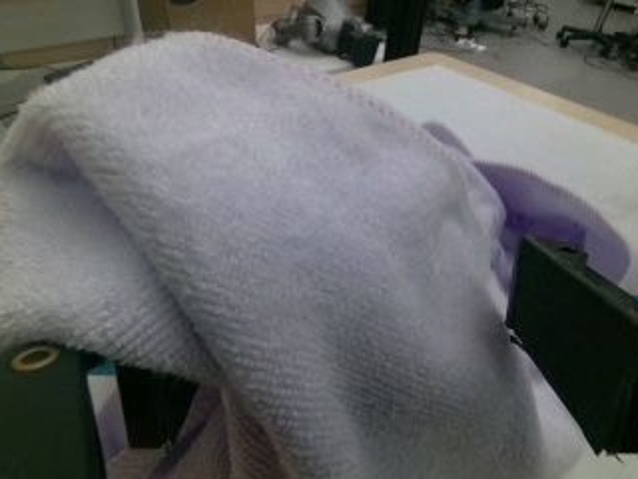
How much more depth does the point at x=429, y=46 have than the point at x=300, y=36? 0.41 metres
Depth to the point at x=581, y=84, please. 2.49 metres
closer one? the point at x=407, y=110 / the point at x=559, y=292 The point at x=559, y=292
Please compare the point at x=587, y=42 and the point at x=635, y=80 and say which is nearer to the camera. The point at x=635, y=80
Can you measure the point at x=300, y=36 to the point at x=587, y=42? 2.26 metres
